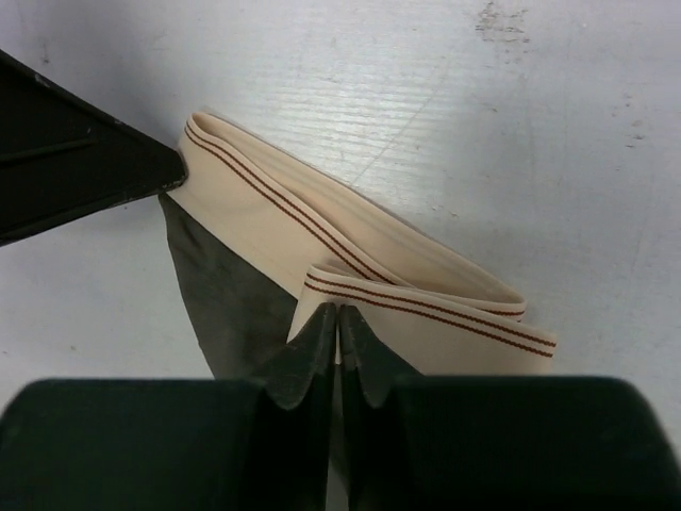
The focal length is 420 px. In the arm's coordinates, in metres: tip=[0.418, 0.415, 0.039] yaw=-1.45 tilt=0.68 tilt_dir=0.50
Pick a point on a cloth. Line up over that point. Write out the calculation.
Cloth: pixel (289, 234)
Spot straight below the gripper: (346, 293)
Gap right in the picture ≈ -0.022 m
Gap up in the picture ≈ 0.024 m
Picture right, in the arm's axes = (cos(yaw), sin(yaw)) = (cos(-1.45), sin(-1.45)) = (0.121, -0.993)
Picture up, in the arm's axes = (-sin(yaw), cos(yaw)) = (0.993, 0.121)
Move = gap right · picture right + gap up · picture up = -0.022 · (0.121, -0.993) + 0.024 · (0.993, 0.121) = (0.021, 0.025) m
Target = tip + move = (0.418, 0.415) + (0.021, 0.025) = (0.439, 0.440) m
Distance to move = √(0.021² + 0.025²) = 0.033 m
Lined up before moving (within 0.02 m)? 0.033 ≥ 0.02, so no
